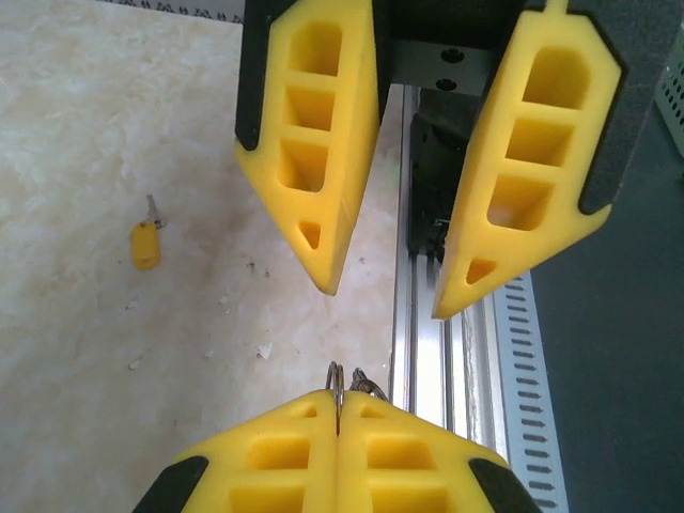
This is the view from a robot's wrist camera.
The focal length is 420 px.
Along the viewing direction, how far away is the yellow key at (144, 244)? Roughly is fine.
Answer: Roughly 37 centimeters.
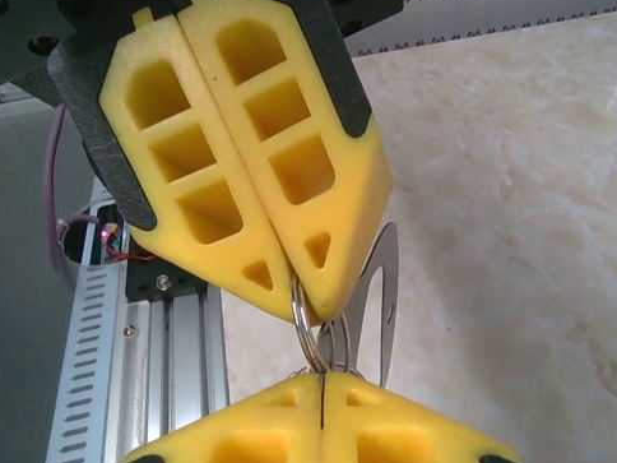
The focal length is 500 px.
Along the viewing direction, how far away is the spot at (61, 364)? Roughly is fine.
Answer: Roughly 41 centimeters.
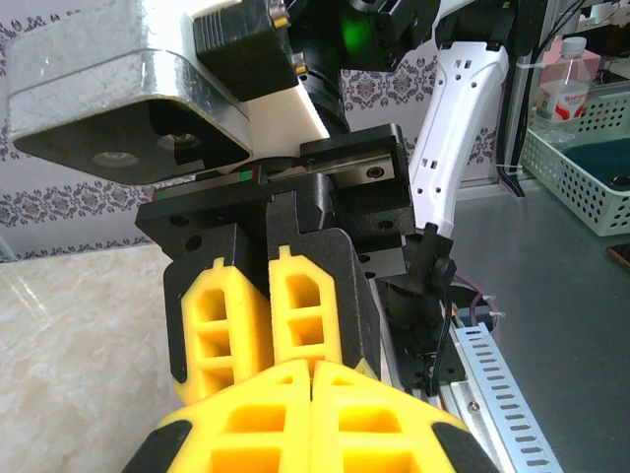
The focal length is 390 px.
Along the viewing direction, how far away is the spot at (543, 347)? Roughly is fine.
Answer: Roughly 44 centimeters.
